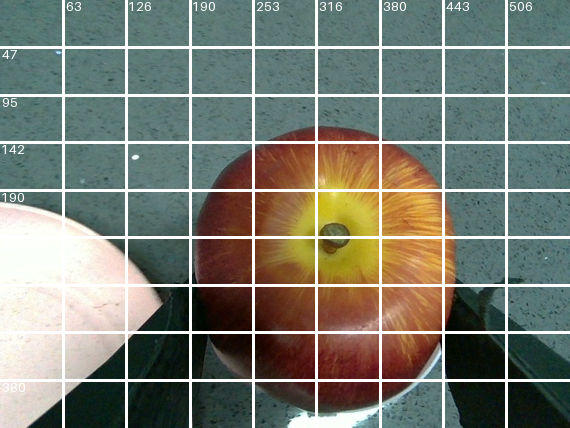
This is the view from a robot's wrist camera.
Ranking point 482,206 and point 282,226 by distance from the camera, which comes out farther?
Point 482,206
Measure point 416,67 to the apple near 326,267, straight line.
0.263 metres
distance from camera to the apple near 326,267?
0.080 metres
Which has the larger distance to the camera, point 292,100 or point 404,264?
Point 292,100
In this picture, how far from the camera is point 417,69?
0.284 metres
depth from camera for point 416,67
0.285 metres
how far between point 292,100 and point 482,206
0.153 metres
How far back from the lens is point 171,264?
0.203 metres
